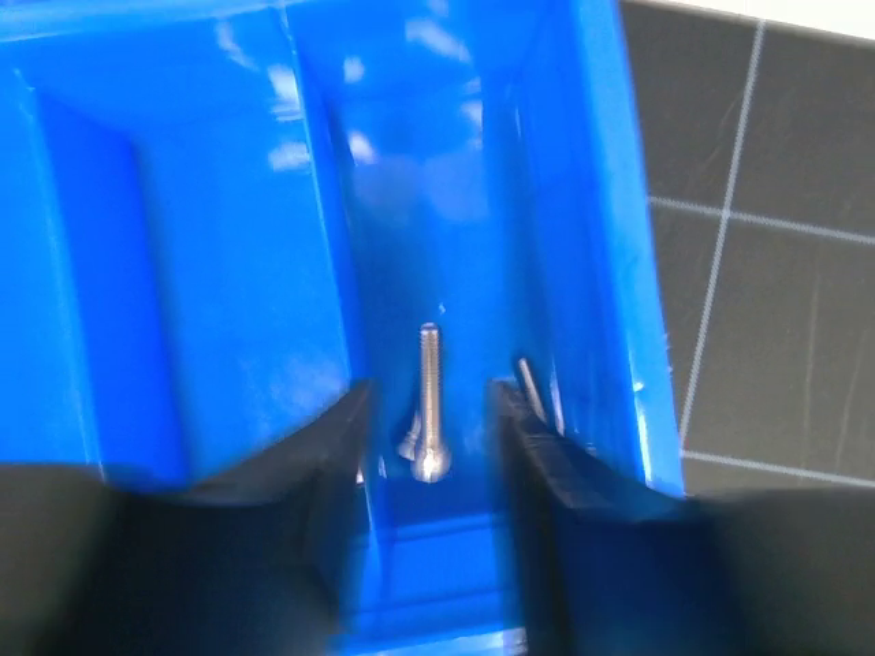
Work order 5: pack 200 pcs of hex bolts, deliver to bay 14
1. Estimate the left/right move needed to align the gripper with the bright blue rectangular plastic tray at (609, 205). Spell it out.
Right five centimetres.
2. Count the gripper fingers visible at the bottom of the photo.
two
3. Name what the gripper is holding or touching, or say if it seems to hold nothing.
nothing
4. What is the forward (approach-axis) distance from the jaw tips to the slender silver screw at (431, 390)? Spell it out.
Four centimetres.
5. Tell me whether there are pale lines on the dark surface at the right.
yes
6. Question for the scene: gripper goes 5 centimetres ahead in its facing direction — is the bright blue rectangular plastic tray at (609, 205) still beyond it?
No.
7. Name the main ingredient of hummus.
chickpeas
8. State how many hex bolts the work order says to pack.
200 pcs
